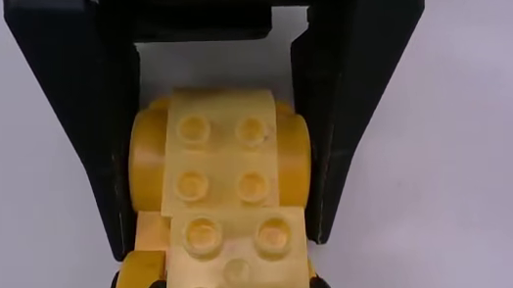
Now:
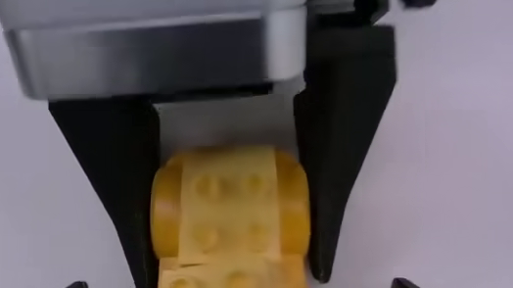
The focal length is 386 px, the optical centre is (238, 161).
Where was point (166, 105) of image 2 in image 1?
[149, 45]
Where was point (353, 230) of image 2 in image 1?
[352, 193]
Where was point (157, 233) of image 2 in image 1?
[133, 183]
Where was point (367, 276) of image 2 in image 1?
[365, 243]
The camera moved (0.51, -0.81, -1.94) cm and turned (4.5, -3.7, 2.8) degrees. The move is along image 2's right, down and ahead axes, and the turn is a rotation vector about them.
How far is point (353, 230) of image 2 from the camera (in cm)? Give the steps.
Match in image 1: (352, 193)
Lens distortion: small
With the camera's turn undone = (352, 193) rotated by (-4.5, 3.7, -2.8) degrees = (383, 218)
Disparity in x = 383 - 353 = 30 px
Pixels from centre = 383 - 238 = 145 px
Depth = (focal length * move right - pixels from centre * move ahead) / disparity = (386 * 0.51 - 145 * (-1.94)) / 30 = (196.86 - (-281.3)) / 30 = 478.16 / 30 = 15.9 cm
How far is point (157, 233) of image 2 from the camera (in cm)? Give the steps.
Match in image 1: (133, 183)
Lens distortion: small
With the camera's turn undone = (133, 183) rotated by (-4.5, 3.7, -2.8) degrees = (161, 218)
Disparity in y = 218 - 233 = -15 px
Pixels from centre = 218 - 161 = 57 px
Depth = (focal length * move down - pixels from centre * move ahead) / disparity = (386 * (-0.81) - 57 * (-1.94)) / (-15) = (-312.66 - (-110.58)) / (-15) = -202.08 / (-15) = 13.5 cm
